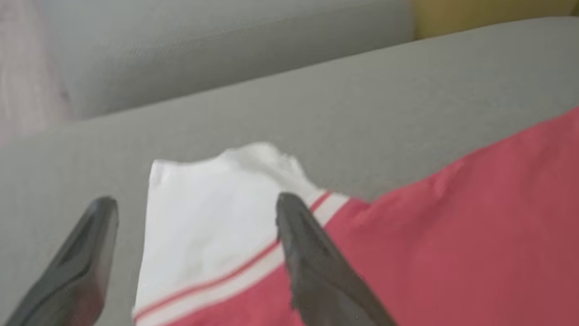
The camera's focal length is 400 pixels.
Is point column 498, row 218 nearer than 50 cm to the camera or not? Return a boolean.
true
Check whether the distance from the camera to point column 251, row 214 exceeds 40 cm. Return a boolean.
false
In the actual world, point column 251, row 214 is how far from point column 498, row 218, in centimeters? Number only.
15.7
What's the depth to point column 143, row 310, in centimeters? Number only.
20.9
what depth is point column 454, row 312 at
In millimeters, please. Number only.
236
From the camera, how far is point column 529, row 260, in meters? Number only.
0.273
